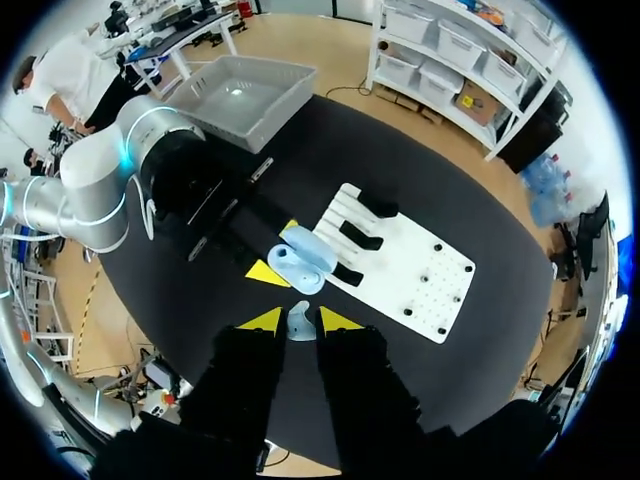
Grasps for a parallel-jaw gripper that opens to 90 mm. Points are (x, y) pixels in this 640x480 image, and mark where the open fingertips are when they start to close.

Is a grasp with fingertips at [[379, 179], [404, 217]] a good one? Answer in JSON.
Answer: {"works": false, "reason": "slips"}

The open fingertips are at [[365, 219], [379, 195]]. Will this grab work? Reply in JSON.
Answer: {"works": true}

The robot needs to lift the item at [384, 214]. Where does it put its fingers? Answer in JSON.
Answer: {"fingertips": [[369, 220], [380, 197]]}

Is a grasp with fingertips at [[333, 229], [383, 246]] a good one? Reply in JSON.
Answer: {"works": true}

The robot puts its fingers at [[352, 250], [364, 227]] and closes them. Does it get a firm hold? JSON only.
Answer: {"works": true}

